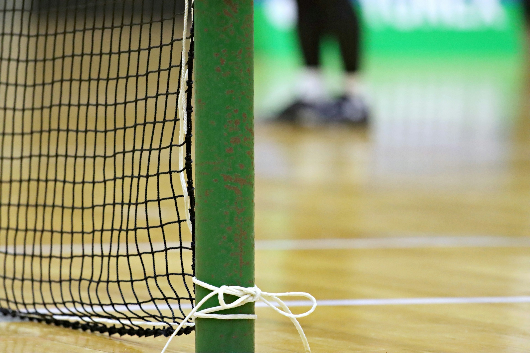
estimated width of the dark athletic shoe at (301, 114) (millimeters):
89
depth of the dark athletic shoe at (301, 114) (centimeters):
416.8
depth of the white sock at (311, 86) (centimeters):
413.8
